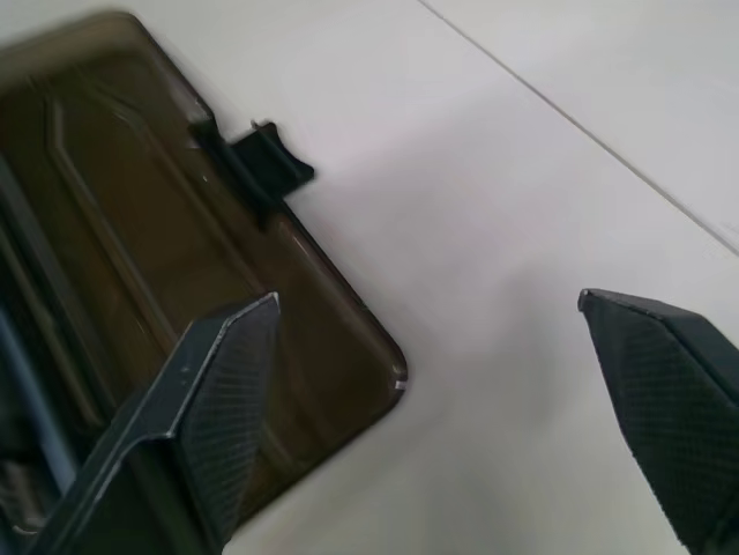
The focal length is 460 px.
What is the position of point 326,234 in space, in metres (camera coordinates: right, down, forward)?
(-0.014, -0.015, 0.166)

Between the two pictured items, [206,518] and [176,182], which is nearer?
[206,518]

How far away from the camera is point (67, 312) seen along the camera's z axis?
0.15 metres

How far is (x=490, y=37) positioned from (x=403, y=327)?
158 millimetres

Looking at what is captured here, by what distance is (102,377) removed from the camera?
0.14 m

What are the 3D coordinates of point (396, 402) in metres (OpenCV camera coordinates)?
(0.010, 0.038, 0.136)

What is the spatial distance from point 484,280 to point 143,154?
0.458ft

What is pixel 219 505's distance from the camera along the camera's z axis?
6.7cm

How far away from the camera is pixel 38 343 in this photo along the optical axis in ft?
0.47

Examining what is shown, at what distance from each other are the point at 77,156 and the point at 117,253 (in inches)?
1.94

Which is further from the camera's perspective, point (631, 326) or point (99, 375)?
point (99, 375)

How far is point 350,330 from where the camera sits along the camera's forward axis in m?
0.15

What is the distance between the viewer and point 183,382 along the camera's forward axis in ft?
0.21

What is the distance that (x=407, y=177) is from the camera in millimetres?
180

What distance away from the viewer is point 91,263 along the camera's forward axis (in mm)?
158

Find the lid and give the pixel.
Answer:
(139, 207)

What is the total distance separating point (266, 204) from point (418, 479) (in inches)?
4.22

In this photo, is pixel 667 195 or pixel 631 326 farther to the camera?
pixel 667 195
